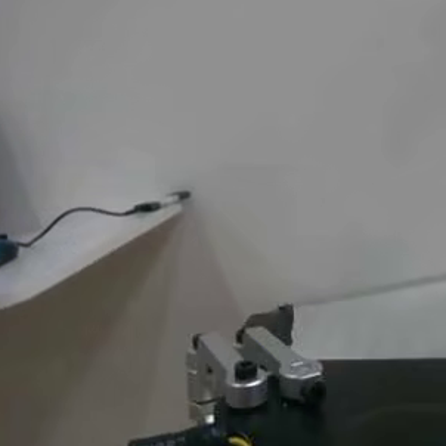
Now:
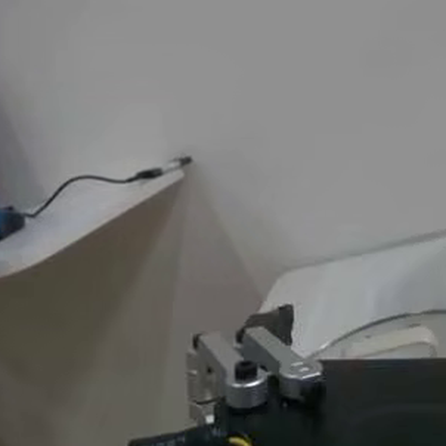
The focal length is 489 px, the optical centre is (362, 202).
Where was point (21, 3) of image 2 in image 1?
[32, 35]
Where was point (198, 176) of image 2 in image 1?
[196, 211]
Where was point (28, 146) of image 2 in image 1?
[27, 174]
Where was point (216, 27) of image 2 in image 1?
[222, 66]
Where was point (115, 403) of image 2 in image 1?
[95, 440]
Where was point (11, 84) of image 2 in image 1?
[14, 112]
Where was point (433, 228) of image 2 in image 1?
[429, 272]
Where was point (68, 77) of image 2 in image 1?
[73, 108]
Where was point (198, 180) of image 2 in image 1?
[196, 215]
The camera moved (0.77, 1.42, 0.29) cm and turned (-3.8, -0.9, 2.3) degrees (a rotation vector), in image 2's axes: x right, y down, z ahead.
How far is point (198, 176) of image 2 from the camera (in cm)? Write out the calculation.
In image 1: (196, 211)
Lens distortion: small
Corrected for the turn = (196, 211) rotated by (3.8, 0.9, -2.3) degrees = (204, 185)
Parallax in y = 185 - 176 = 9 px, too small to triangulate
Estimated depth ~ 78.7 cm
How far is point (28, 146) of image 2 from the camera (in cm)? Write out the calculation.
In image 1: (27, 174)
Lens distortion: small
Corrected for the turn = (27, 174) rotated by (3.8, 0.9, -2.3) degrees = (35, 155)
Parallax in y = 155 - 146 = 9 px, too small to triangulate
Estimated depth ~ 80.3 cm
